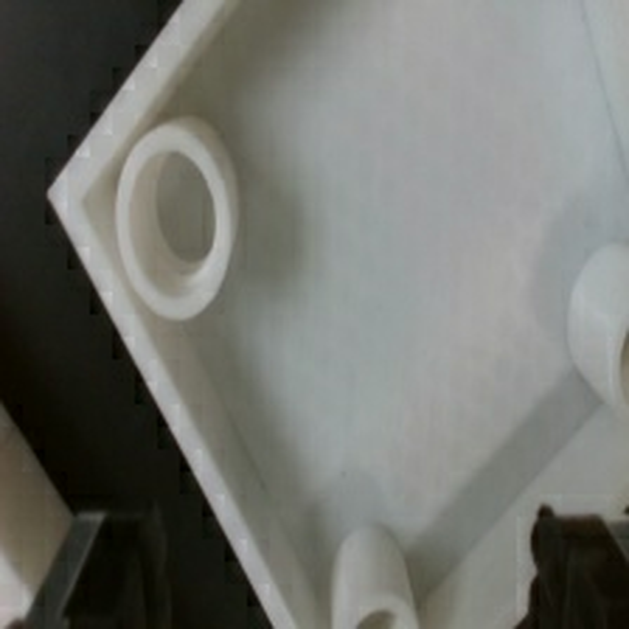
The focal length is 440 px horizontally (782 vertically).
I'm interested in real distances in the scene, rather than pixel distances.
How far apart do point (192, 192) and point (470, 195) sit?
0.328ft

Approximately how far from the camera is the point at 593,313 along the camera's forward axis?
0.160 m

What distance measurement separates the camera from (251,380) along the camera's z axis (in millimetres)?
169

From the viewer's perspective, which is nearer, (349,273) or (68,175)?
(68,175)

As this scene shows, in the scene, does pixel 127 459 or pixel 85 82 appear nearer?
pixel 85 82

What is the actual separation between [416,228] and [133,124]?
9.8 centimetres

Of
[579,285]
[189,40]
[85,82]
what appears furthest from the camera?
[579,285]

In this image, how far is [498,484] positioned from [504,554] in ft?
0.066

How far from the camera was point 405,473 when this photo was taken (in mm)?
183

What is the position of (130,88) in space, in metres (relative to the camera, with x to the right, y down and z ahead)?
(-0.053, -0.035, 0.126)

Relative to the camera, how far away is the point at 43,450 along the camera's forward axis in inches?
6.58

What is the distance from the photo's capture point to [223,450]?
15.5 centimetres

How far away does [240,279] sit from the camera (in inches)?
6.39

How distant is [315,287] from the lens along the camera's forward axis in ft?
0.542

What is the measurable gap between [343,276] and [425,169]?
37 millimetres

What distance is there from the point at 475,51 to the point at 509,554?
0.393ft

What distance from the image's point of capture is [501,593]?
0.643 feet

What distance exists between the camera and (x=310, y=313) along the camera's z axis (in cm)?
16.7

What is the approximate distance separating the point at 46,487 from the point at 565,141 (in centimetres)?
20.6

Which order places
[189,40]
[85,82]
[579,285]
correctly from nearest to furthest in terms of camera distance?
[189,40] → [85,82] → [579,285]

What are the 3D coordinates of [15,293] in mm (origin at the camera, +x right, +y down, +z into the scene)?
(-107, -3, 157)

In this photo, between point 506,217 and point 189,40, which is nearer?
point 189,40

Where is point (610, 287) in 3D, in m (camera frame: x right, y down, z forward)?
(0.103, -0.004, 0.157)
